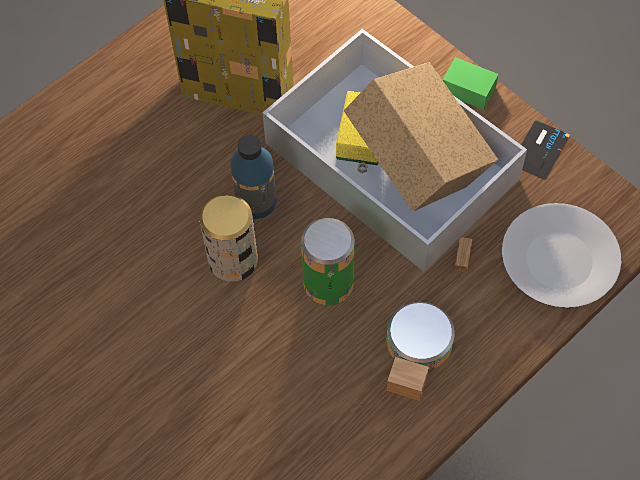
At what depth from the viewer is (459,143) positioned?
5.003 ft

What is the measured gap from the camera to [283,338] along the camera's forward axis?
1500 millimetres

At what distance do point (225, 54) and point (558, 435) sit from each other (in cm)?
98.9

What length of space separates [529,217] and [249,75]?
1.404ft

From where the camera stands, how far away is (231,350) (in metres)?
1.493

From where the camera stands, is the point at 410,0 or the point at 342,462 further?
the point at 410,0

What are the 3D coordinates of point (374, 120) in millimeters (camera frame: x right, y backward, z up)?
(71, -1513, 156)

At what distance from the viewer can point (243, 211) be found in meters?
1.452

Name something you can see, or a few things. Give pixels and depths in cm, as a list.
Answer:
- can [229, 237]: 143.7 cm
- card [542, 148]: 163.6 cm

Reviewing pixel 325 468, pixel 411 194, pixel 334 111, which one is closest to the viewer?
pixel 325 468

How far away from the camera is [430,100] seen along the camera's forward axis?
5.046 feet

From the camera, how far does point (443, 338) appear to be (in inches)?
57.42

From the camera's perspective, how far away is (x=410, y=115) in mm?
1498

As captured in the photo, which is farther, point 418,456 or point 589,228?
point 589,228

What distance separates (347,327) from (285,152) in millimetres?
274

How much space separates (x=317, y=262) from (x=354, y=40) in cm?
38.7

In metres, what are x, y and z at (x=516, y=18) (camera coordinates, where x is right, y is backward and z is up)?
(0.438, -2.586, 0.494)

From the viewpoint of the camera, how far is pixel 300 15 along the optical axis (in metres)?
1.761
